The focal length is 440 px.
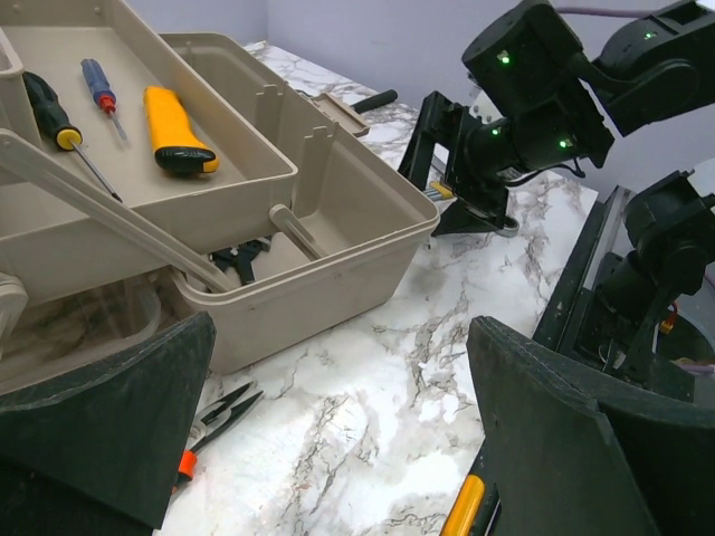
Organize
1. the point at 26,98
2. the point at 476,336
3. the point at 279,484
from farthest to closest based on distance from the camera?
the point at 279,484
the point at 26,98
the point at 476,336

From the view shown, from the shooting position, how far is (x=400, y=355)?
0.388m

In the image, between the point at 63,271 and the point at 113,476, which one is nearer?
the point at 113,476

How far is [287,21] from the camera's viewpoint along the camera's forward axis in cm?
87.1

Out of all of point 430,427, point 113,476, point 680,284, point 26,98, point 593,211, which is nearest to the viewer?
point 113,476

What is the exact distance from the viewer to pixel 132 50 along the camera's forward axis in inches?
16.92

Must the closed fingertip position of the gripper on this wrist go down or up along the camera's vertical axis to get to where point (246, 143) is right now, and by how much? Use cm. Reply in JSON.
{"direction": "up", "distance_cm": 10.7}

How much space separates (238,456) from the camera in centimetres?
30.0

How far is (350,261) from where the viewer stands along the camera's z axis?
31.2 cm

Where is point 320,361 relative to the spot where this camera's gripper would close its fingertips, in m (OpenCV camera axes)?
(-0.028, 0.055, 0.219)

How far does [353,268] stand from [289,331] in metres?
0.070

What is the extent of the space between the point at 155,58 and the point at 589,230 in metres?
0.562

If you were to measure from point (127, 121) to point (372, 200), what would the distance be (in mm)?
215

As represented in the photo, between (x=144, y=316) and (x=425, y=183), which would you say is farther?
(x=425, y=183)

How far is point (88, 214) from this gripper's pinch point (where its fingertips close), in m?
0.131

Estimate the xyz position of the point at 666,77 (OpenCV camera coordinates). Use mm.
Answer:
(200, -128, 283)

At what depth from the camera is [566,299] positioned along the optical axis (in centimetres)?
48.8

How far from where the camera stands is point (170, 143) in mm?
291

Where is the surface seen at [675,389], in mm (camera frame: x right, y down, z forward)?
(304, 112, 418)

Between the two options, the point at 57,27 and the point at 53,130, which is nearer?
the point at 53,130

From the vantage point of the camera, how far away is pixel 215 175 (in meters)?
0.309

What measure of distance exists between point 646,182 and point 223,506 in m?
0.732

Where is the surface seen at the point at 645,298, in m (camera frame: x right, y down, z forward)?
(0.288, 0.026, 0.438)

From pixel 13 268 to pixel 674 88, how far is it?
0.394 m

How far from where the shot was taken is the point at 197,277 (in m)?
0.254

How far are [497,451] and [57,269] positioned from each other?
0.677ft

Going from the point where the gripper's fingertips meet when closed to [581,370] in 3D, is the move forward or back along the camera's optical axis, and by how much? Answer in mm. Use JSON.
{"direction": "back", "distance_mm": 55}
